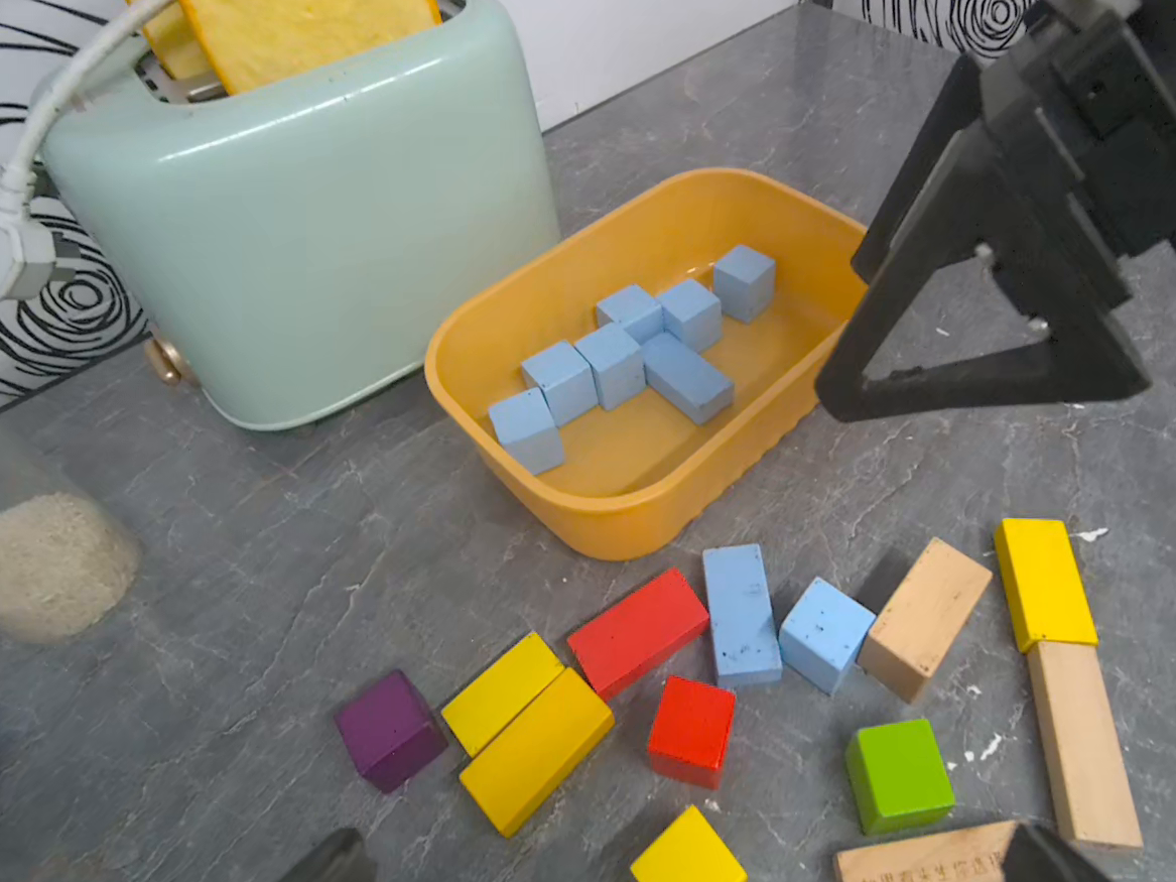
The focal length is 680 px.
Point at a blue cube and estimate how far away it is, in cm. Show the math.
Position in the image: (825, 633)
Endpoints: (798, 672), (850, 597)
Apparent size = √((850 − 798)² + (672 − 597)²) = 91 px
Physical size ≈ 3.8 cm
Depth = focal length × physical size / apparent size = 680 × 3.8 / 91 = 28.4 cm
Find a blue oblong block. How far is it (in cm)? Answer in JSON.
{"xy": [741, 616], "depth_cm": 30.8}
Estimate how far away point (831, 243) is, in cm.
40.9
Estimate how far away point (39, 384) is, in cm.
45.8
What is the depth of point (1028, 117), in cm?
13.4
